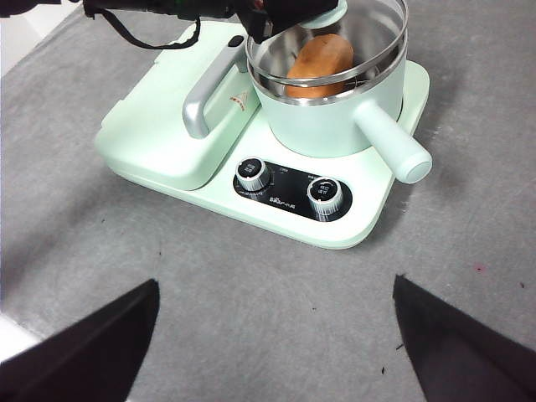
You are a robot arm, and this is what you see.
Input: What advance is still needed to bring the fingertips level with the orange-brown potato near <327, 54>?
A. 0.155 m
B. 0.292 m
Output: B
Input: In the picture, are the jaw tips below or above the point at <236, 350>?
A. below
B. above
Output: B
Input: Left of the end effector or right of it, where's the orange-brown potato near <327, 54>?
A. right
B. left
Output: A
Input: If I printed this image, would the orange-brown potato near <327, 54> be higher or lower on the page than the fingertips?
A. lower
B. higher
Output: B
